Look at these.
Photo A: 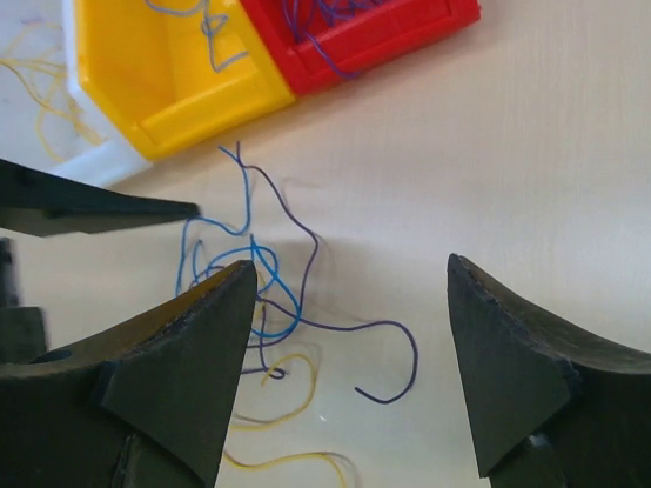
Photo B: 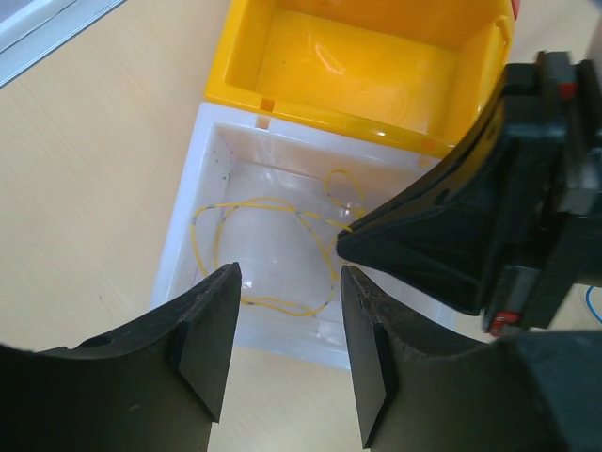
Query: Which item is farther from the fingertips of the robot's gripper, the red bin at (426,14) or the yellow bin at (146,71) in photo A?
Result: The yellow bin.
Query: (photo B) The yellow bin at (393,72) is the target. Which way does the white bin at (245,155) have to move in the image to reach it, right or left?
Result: Right.
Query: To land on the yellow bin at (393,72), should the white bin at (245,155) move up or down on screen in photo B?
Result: Up.
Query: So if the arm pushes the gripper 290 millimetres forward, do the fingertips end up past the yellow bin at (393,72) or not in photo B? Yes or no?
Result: Yes.
